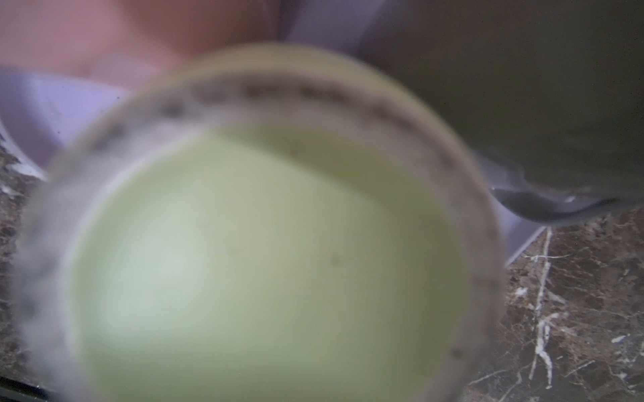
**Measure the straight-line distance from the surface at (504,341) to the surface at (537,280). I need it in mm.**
56 mm.

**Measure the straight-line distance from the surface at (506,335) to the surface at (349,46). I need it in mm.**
228 mm.

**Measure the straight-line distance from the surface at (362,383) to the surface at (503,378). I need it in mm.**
219 mm.

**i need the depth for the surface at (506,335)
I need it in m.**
0.179 m.

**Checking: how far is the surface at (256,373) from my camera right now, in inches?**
2.6 in.

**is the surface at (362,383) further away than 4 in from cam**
No.

